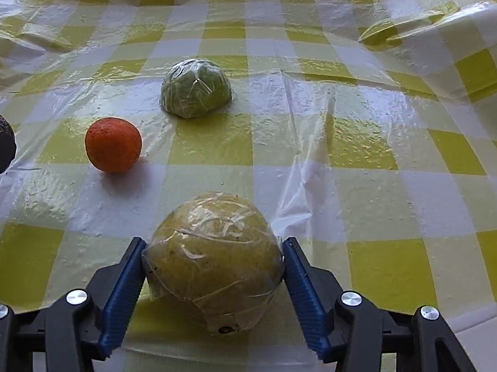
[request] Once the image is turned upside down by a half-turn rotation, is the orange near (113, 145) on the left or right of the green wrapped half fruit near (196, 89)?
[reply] right
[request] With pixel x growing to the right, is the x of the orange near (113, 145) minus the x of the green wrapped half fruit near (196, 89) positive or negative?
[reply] negative
